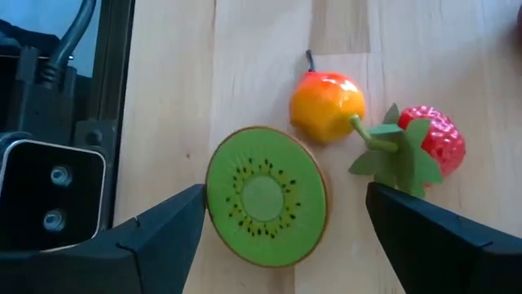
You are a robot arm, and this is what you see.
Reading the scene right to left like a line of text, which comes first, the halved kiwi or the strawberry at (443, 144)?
the strawberry
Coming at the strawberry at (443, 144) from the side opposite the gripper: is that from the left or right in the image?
right
